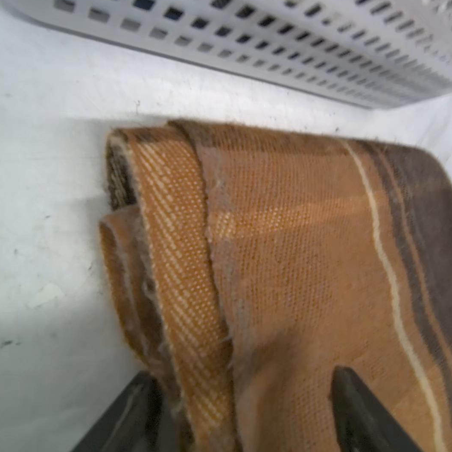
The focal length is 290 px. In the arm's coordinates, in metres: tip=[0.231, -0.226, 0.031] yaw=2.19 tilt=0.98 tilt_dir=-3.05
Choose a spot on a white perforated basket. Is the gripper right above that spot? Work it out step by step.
White perforated basket: at (377, 33)
Where the gripper would land: (230, 376)
Gap right in the image ≈ 0.044 m
Gap up in the image ≈ 0.127 m
Image right, in the arm's axes = (cos(yaw), sin(yaw)) = (cos(2.19), sin(2.19)) = (-0.580, 0.814)
Image up, in the arm's axes = (-sin(yaw), cos(yaw)) = (-0.814, -0.580)
Move = gap right × image right + gap up × image up = 0.044 × (-0.580, 0.814) + 0.127 × (-0.814, -0.580) = (-0.129, -0.038) m
Target = tip + move = (0.231, -0.226) + (-0.129, -0.038) = (0.102, -0.264) m
Distance to move = √((-0.129)² + (-0.038)²) = 0.134 m
Lined up (within 0.02 m)? 0.134 ≥ 0.02, so no
